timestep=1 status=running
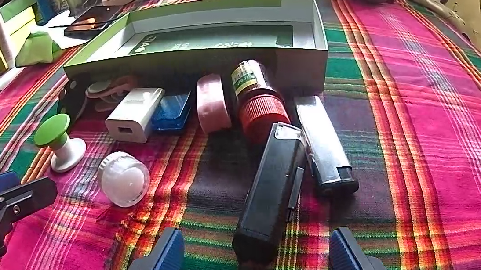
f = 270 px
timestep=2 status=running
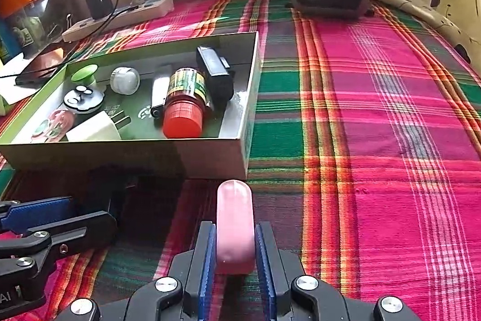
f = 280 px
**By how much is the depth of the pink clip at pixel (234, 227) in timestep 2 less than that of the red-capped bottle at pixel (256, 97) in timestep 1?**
1.6 in

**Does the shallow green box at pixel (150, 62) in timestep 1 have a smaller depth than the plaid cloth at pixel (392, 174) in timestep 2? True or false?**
false

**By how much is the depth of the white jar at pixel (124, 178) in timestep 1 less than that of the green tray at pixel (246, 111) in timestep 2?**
1.5 in

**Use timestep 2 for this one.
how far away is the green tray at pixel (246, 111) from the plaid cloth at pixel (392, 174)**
about 4.0 in

